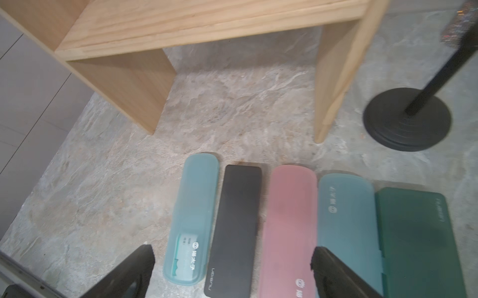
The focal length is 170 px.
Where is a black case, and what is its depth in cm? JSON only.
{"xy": [233, 247], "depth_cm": 27.1}
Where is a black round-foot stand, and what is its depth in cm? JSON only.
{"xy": [404, 132], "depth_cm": 26.9}
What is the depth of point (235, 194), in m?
0.30
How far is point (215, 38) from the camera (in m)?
0.18
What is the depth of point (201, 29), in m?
0.17
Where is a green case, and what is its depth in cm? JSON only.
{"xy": [422, 269], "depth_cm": 20.4}
